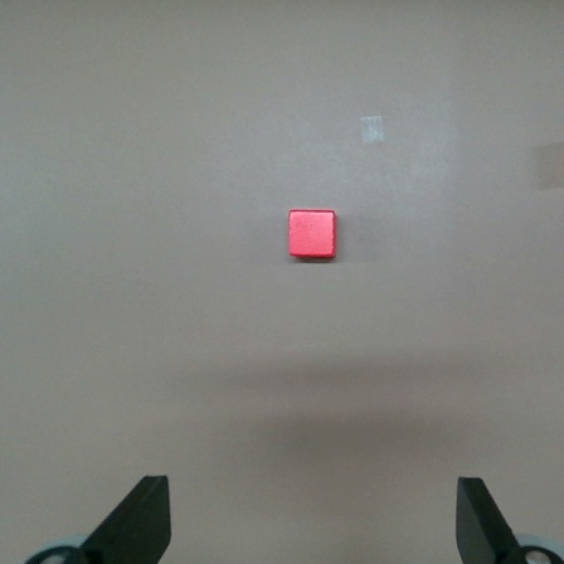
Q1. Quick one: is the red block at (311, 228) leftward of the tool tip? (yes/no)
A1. yes

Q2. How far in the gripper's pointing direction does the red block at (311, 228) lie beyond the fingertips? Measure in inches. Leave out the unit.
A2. 14.3

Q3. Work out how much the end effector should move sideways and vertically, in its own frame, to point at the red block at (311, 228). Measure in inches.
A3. left by 1.0 and up by 4.3

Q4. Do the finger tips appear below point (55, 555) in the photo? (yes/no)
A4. no

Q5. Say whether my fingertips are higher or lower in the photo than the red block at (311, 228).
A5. lower

